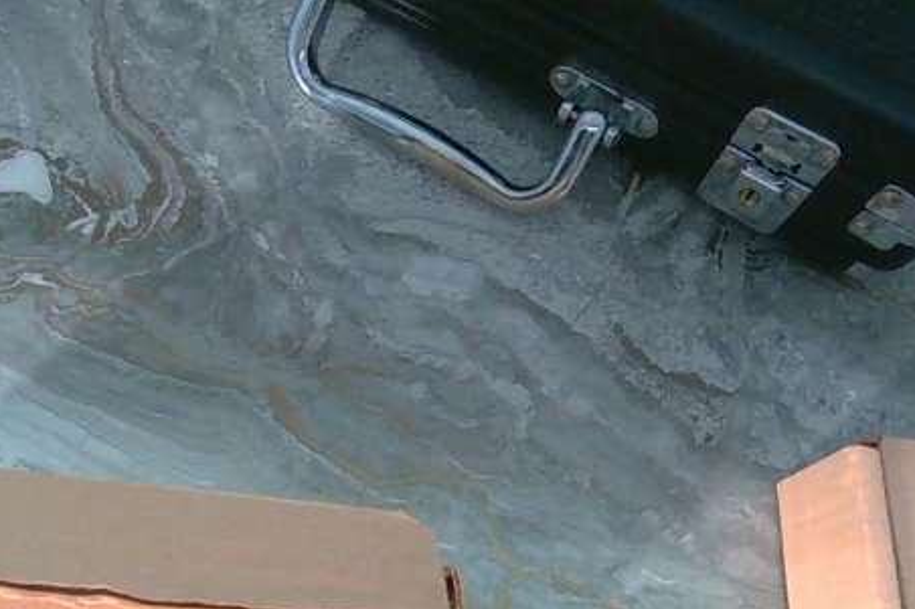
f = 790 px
Question: From where this photo was taken, how far away is the curved metal handle? Report lengths in centimetres.
Answer: ~24.8 centimetres

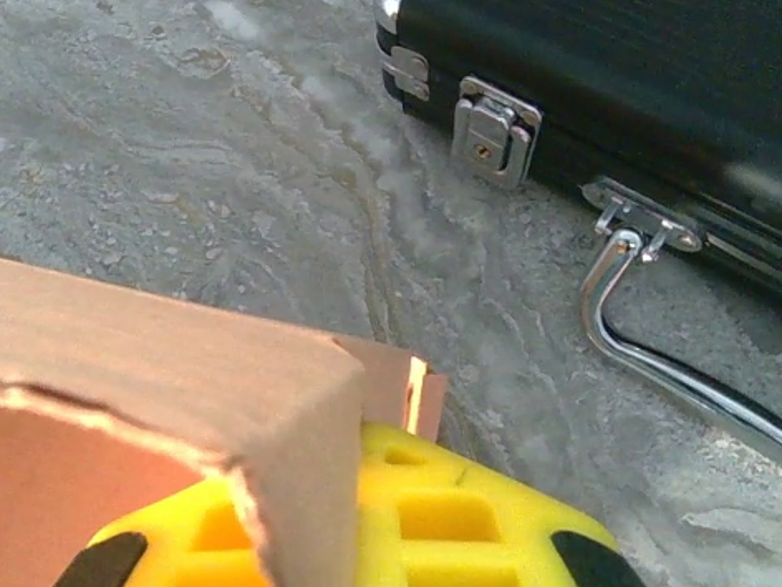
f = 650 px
Question: From where this photo was taken, how far away is the silver latch @ 497,126? Report lengths in centimetres.
Answer: ~19.0 centimetres

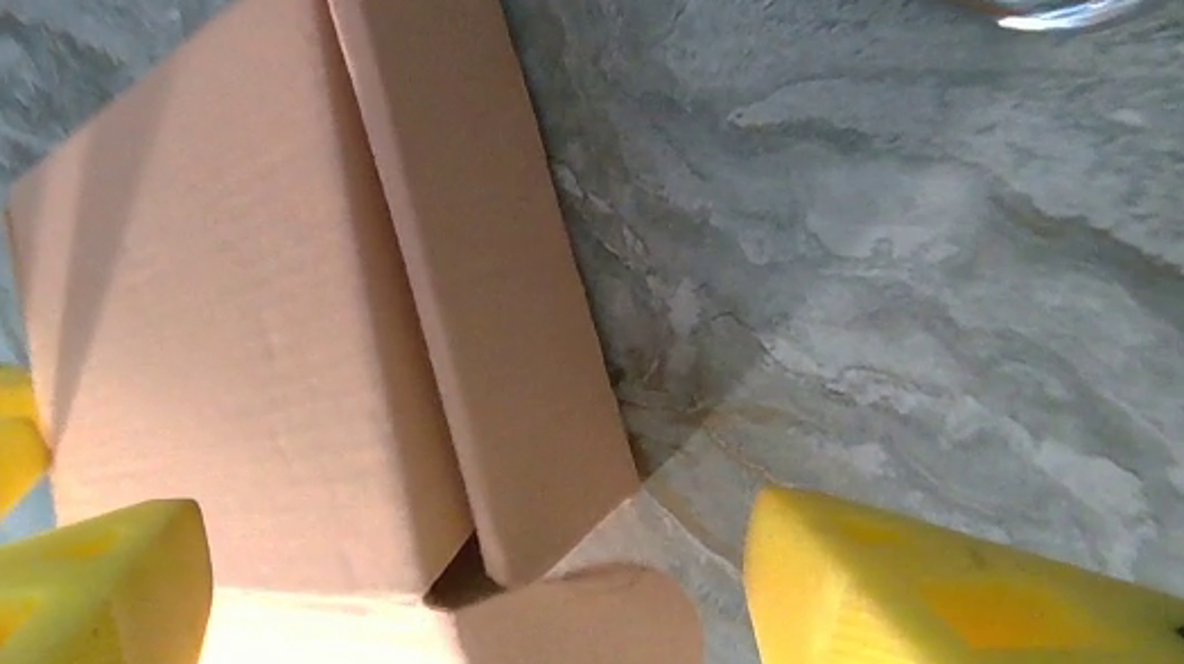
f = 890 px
Question: From where this photo was taken, how far away is the box @ 308,319? Report lengths in centimetres.
Answer: ~14.2 centimetres

